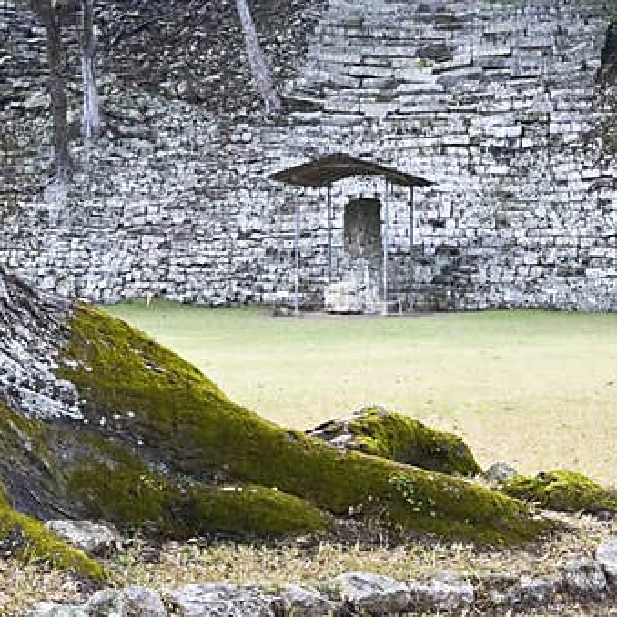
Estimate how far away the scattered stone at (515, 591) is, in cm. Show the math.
Edge pixels: (478, 591), (560, 592)
Physical size: about 27.2 cm
Size in pixels = sqrt((560 - 478)^2 + (592 - 591)^2) = 82 px
Focal length: about 1350 px
Distance = focal length * physical size / size in pixels = 1350 * 27.2 / 82 = 447.8 cm
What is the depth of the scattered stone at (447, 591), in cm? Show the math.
Edge pixels: (411, 594), (475, 590)
Physical size: about 20.7 cm
Size in pixels = sqrt((475 - 411)^2 + (594 - 590)^2) = 64 px
Distance = focal length * physical size / size in pixels = 1350 * 20.7 / 64 = 436.6 cm
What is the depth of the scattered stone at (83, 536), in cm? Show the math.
Edge pixels: (44, 523), (122, 543)
Physical size: about 27.0 cm
Size in pixels = sqrt((122 - 44)^2 + (543 - 523)^2) = 81 px
Distance = focal length * physical size / size in pixels = 1350 * 27.0 / 81 = 450.0 cm
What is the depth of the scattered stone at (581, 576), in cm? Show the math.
Edge pixels: (560, 578), (607, 578)
Physical size: about 16.0 cm
Size in pixels = 607 - 560 = 47 px
Distance = focal length * physical size / size in pixels = 1350 * 16.0 / 47 = 459.6 cm
